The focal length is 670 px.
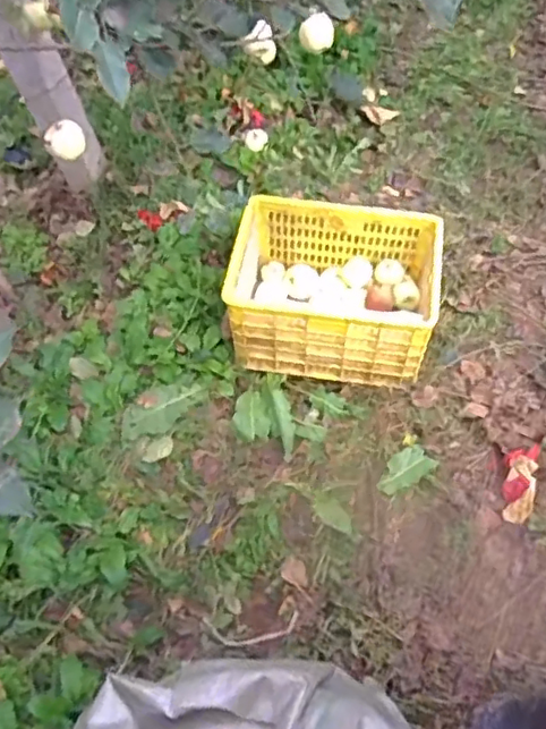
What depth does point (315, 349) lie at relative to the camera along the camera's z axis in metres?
1.572

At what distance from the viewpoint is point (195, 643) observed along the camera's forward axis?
1.368 meters

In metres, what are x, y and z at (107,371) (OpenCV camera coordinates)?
(-0.394, 0.015, 1.614)

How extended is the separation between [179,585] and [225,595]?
98 millimetres

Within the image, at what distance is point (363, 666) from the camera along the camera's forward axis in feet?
4.234

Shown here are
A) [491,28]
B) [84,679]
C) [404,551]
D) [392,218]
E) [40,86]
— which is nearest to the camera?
[84,679]

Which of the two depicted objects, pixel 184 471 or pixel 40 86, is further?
pixel 40 86

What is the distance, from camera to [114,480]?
151.8 cm

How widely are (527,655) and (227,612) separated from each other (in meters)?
0.597

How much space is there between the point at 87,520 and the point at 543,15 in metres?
2.345

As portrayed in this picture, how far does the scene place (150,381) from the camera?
1.592 metres

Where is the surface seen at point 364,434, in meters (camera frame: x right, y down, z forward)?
(0.215, 0.164, 1.561)

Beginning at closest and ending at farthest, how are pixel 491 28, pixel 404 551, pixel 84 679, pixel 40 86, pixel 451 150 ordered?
pixel 84 679
pixel 404 551
pixel 40 86
pixel 451 150
pixel 491 28

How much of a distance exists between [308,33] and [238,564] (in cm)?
136.0

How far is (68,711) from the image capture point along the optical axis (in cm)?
121.4

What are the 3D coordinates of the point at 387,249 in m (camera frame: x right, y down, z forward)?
(0.291, -0.290, 1.671)

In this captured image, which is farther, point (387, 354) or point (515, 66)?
point (515, 66)

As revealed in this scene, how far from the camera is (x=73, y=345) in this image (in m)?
1.702

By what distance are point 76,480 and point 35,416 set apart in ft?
0.618

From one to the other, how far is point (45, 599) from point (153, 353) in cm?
57.7

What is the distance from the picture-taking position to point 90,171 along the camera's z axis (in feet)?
6.859

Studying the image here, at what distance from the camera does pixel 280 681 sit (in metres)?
0.928

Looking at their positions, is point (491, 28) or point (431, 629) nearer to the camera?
point (431, 629)
